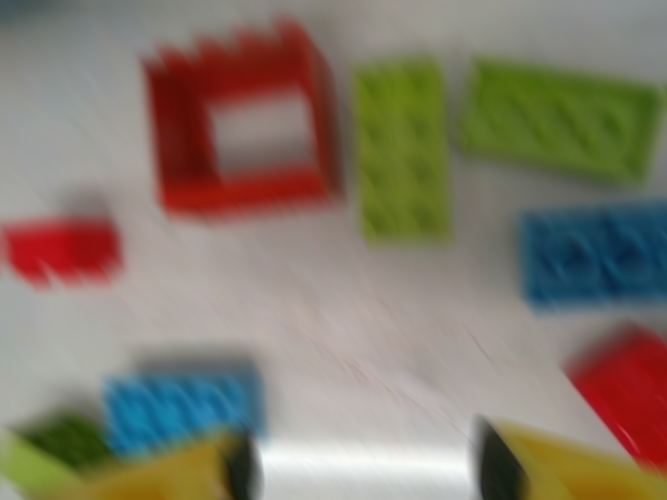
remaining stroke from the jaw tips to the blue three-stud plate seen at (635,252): 71 millimetres.
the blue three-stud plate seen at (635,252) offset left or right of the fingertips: Right 88 millimetres.
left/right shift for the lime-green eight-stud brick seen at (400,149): Right 13 millimetres.
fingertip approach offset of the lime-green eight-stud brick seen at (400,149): 100 millimetres.
